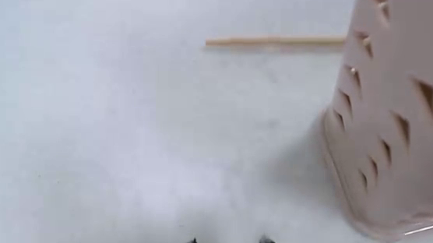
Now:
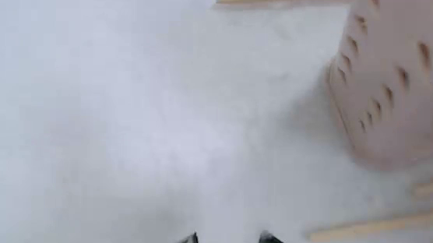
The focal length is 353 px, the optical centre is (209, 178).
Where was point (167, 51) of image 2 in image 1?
[150, 87]
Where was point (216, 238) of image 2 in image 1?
out of view
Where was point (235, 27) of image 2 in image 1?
[224, 69]
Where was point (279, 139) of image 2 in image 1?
[266, 190]
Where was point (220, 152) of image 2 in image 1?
[197, 200]
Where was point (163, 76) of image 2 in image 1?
[142, 113]
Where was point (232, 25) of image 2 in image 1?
[221, 66]
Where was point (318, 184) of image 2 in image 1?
out of view
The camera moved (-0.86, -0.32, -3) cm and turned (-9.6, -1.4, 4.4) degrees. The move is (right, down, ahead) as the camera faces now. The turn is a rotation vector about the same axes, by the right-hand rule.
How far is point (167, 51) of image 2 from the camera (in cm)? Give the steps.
Same point in image 1: (150, 87)
Lens distortion: small
With the camera's turn undone = (150, 87) rotated by (9.6, 1.4, -4.4) degrees = (146, 26)
Shift in y = 26 − 51 = -25 px
Pixels from centre = 26 − 178 = -152 px
Depth = (focal length × move down − pixels from centre × move ahead) ÷ shift = (353 × (-0.32) − (-152) × (-3)) ÷ (-25) = (-112.96 − 456) ÷ (-25) = -568.96 ÷ (-25) = 22.8 cm
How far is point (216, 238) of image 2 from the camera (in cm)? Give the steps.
Same point in image 1: out of view, so can't triangulate
Depth ≈ 21.6 cm
